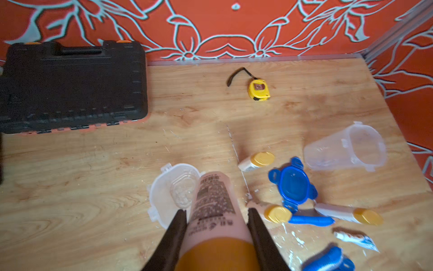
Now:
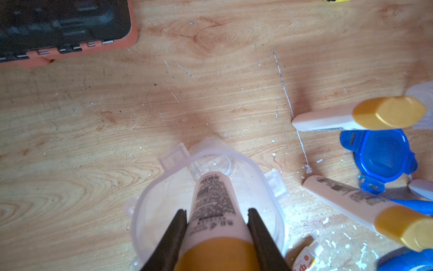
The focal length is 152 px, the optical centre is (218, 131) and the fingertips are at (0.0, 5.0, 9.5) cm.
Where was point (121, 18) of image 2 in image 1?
[144, 110]
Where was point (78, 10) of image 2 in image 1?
[124, 108]
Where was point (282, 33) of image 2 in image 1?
[231, 115]
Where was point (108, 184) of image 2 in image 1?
[117, 206]
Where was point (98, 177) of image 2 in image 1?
[111, 201]
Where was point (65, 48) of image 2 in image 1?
[110, 123]
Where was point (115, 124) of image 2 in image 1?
[128, 165]
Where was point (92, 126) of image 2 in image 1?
[113, 166]
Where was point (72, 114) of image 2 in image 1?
[102, 159]
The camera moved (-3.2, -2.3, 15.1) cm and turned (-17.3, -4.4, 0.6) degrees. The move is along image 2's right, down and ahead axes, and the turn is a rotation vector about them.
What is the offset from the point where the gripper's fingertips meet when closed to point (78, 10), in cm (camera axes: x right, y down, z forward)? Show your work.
In image 1: (124, 108)
Lens distortion: small
Without the rotation = (124, 108) rotated by (17.3, 4.4, -0.6) degrees = (131, 61)
Disparity in x = 131 - 78 = 53 px
Pixels from centre = 131 - 218 = -87 px
Depth = (focal length * move right - pixels from centre * move ahead) / disparity = (152 * (-3.2) - (-87) * 15.1) / 53 = (-486.4 - (-1313.7)) / 53 = 827.3 / 53 = 15.6 cm
Right of the camera ≈ -14.6 cm
Down from the camera ≈ -11.6 cm
From the fingertips = (right, down, depth) - fingertips = (-14.6, -11.6, 15.6) - (0.0, 5.0, 9.5) = (-14.6, -16.6, 6.1) cm
Would the fingertips close on that exact spot? no
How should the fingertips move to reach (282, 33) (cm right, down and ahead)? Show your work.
In image 1: (231, 115)
Lens distortion: small
Without the rotation = (231, 115) rotated by (17.3, 4.4, -0.6) degrees = (244, 65)
Disparity in x = 244 - 282 = -38 px
Pixels from centre = 244 - 218 = 26 px
Depth = (focal length * move right - pixels from centre * move ahead) / disparity = (152 * (-3.2) - 26 * 15.1) / (-38) = (-486.4 - 392.6) / (-38) = -879 / (-38) = 23.1 cm
Right of the camera ≈ 9.6 cm
Down from the camera ≈ -13.8 cm
From the fingertips = (right, down, depth) - fingertips = (9.6, -13.8, 23.1) - (0.0, 5.0, 9.5) = (9.6, -18.8, 13.6) cm
Would the fingertips close on that exact spot? no
